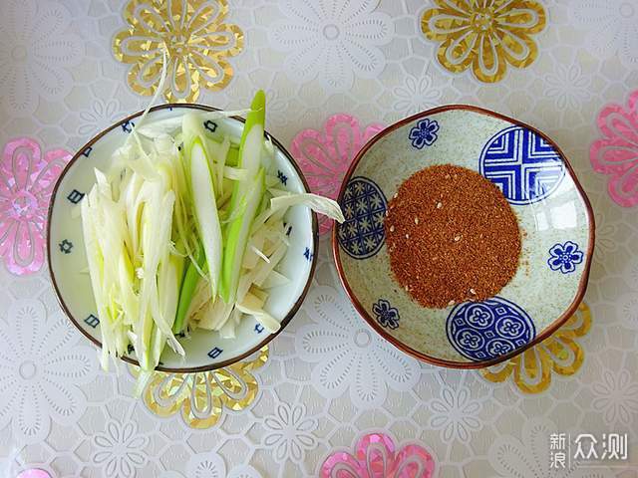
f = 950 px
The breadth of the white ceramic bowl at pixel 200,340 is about 11.9 cm.
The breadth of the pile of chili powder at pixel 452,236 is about 6.3 cm.
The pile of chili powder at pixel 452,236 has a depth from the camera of 45.2 cm.
